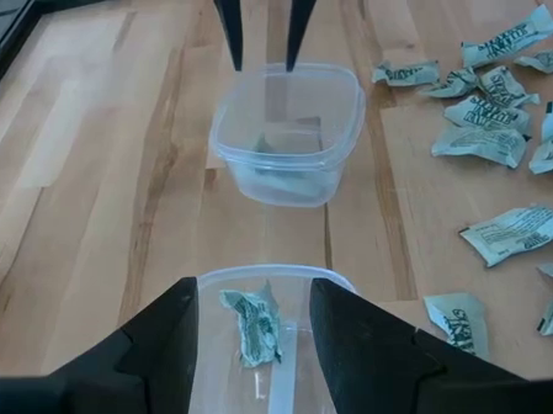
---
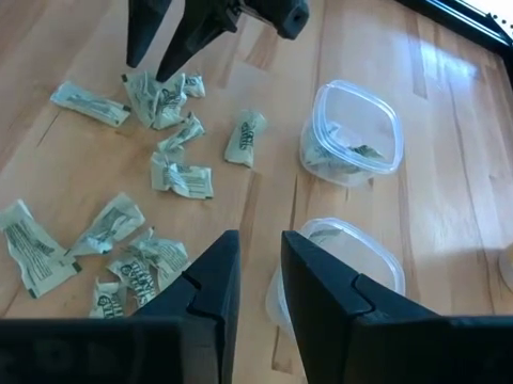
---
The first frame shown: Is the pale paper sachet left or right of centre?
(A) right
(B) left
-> (A) right
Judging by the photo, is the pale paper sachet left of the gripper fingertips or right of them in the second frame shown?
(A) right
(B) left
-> (B) left
